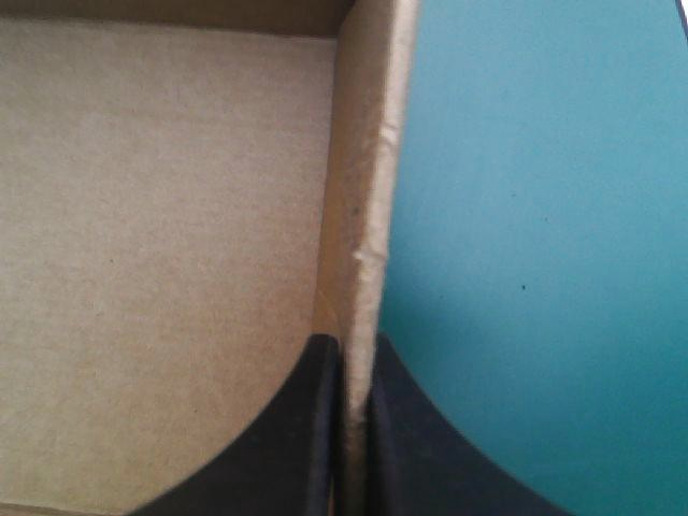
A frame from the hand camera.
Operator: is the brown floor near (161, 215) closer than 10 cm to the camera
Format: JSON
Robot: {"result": false}
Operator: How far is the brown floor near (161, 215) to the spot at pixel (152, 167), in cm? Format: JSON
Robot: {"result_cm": 1.8}
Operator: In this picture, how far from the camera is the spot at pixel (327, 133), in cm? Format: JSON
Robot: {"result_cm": 19.4}
